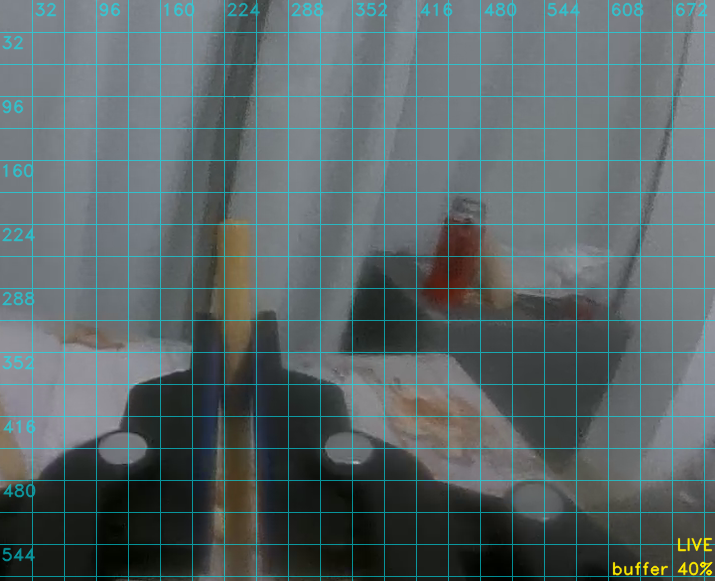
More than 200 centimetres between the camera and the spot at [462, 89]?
no
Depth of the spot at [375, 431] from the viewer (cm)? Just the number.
52.8
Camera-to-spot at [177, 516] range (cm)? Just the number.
7.5
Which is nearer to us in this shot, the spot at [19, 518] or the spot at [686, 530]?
spot at [19, 518]
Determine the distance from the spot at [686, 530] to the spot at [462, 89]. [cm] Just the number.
115.1
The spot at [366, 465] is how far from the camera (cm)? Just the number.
8.7
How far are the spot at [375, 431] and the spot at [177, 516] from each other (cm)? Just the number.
46.4
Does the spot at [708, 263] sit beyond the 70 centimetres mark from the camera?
yes
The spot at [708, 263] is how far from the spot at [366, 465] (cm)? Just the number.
137.2
